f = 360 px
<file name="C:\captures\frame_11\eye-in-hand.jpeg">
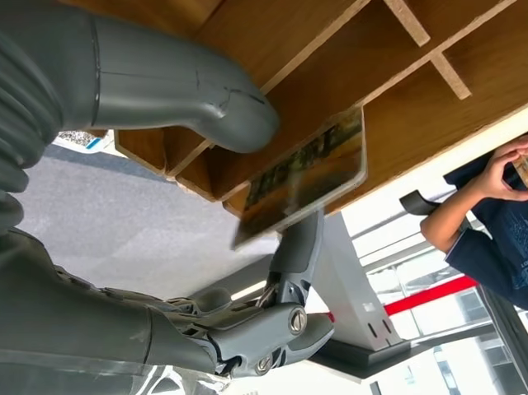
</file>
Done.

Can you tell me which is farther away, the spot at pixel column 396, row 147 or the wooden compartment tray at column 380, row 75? spot at pixel column 396, row 147
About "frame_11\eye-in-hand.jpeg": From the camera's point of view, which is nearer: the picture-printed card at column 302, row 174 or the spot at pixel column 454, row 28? spot at pixel column 454, row 28
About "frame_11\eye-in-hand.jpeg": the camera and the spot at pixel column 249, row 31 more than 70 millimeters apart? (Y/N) Y
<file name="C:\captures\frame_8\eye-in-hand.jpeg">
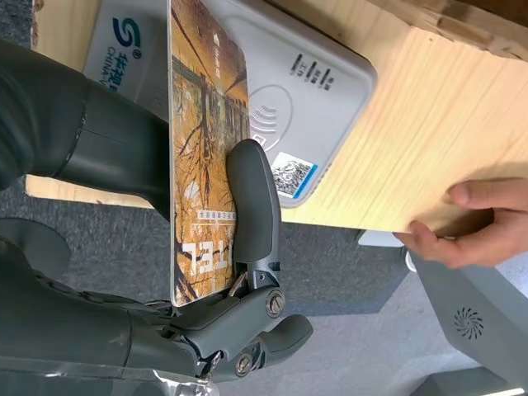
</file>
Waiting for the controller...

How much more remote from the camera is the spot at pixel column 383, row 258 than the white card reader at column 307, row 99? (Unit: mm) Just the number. 1508
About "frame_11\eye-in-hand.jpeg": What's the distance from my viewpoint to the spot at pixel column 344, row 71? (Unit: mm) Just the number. 119
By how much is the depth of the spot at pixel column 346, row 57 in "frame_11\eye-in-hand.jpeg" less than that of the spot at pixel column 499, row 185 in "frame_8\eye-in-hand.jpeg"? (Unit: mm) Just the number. 159
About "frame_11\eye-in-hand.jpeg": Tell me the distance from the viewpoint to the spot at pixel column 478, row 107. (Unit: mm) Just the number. 111
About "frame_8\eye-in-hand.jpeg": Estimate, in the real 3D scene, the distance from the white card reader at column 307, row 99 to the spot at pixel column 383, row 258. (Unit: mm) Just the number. 1631
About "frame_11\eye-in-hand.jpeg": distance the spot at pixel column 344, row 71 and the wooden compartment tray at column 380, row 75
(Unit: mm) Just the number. 14
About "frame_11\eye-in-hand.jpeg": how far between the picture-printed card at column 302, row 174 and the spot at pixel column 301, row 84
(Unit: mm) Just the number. 37
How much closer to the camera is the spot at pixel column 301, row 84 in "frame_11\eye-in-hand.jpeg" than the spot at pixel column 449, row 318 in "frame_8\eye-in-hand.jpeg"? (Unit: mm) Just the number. 996
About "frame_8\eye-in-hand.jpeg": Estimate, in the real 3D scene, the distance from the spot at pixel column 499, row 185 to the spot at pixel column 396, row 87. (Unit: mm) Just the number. 137
